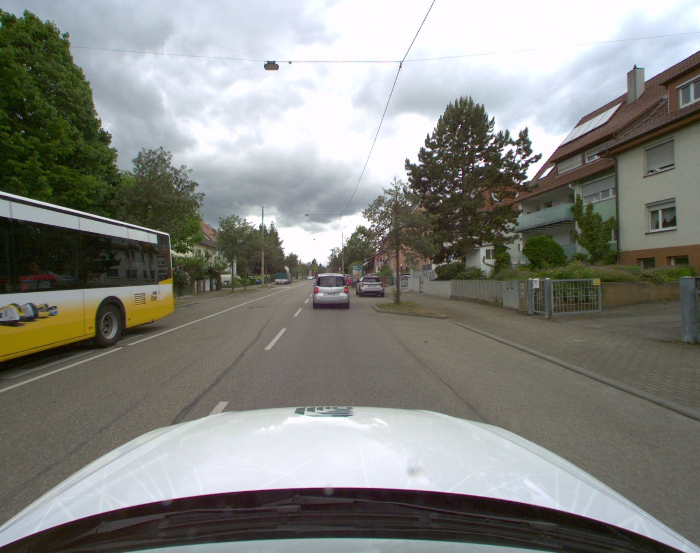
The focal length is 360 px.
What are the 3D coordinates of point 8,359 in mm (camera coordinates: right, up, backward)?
(-5141, -1237, -4922)

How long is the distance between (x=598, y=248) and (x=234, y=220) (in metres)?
26.0

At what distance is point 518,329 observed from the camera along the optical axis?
9904 millimetres

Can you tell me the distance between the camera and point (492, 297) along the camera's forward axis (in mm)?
15604

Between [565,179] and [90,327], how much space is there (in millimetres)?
29215

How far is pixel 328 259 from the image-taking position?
78649 mm

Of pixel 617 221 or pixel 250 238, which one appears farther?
pixel 250 238

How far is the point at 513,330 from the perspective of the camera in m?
9.72

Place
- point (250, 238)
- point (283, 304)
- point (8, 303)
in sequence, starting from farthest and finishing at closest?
point (250, 238) → point (283, 304) → point (8, 303)

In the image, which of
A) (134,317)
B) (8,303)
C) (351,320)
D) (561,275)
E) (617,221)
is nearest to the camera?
(8,303)

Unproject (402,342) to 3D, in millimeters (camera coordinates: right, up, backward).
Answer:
(1144, -1470, -8288)

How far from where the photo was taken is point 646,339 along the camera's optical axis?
26.4 feet

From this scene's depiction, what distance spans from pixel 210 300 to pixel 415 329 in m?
16.2

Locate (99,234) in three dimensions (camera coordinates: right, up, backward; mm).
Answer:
(-5398, 887, -7162)

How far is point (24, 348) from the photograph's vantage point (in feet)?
17.0

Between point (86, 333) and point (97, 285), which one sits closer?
point (86, 333)

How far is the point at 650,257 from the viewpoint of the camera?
19.7m

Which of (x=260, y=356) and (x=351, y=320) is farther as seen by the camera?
(x=351, y=320)

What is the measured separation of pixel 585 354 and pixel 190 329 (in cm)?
946

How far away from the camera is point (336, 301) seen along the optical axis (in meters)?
15.1

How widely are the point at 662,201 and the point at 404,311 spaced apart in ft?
49.0

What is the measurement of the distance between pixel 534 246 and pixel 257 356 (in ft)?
60.7

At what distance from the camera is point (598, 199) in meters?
24.2
